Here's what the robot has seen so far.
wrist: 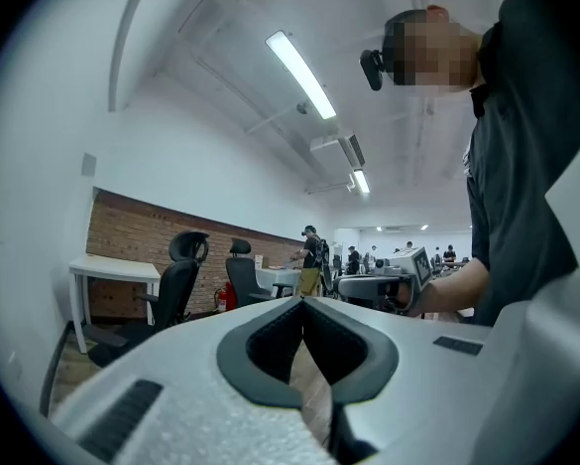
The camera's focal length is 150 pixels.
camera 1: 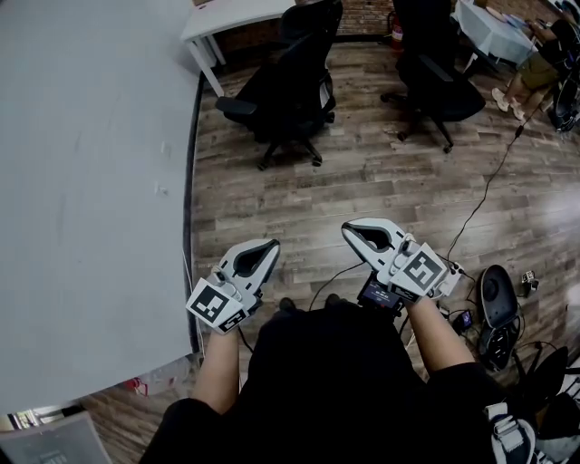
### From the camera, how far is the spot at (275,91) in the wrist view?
roughly 1.67 m

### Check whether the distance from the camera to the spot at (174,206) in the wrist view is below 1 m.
nope

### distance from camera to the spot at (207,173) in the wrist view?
roughly 1.89 m

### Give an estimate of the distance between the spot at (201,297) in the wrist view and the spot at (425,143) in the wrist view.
roughly 4.90 m

